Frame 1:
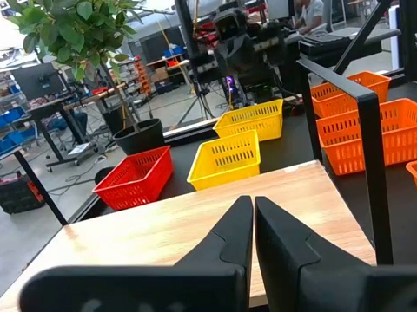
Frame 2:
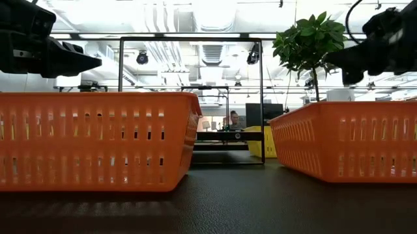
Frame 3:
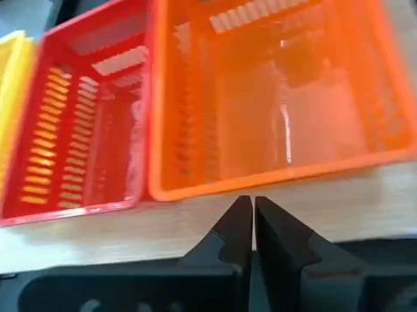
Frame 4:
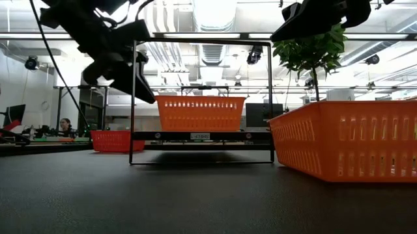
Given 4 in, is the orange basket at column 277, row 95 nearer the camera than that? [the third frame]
No.
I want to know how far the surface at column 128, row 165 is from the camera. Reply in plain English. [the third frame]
The surface at column 128, row 165 has a depth from the camera of 9.0 in.
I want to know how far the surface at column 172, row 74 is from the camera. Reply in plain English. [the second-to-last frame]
The distance between the lens and the surface at column 172, row 74 is 6.7 in.
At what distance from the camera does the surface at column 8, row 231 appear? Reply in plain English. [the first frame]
The surface at column 8, row 231 is at a depth of 106.3 in.
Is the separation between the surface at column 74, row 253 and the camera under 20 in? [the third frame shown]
Yes.
